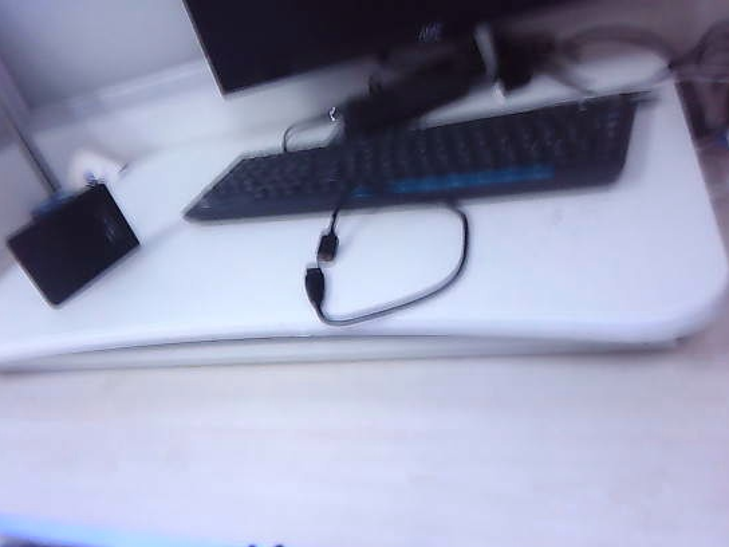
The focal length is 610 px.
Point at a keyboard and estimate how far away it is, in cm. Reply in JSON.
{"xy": [564, 146], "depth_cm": 49.4}
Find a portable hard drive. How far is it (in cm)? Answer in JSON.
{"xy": [85, 235], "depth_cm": 63.2}
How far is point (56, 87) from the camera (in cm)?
96.9
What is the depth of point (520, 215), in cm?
47.6
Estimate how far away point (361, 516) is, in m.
0.38
